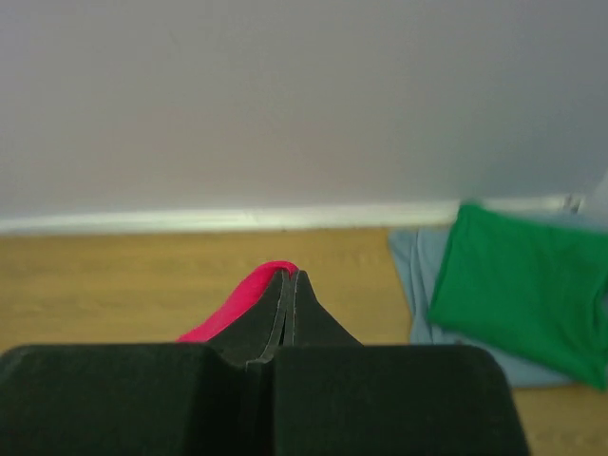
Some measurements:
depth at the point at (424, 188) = 590 millimetres
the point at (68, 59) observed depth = 431 millimetres
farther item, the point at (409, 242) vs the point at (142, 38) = The point at (409, 242)
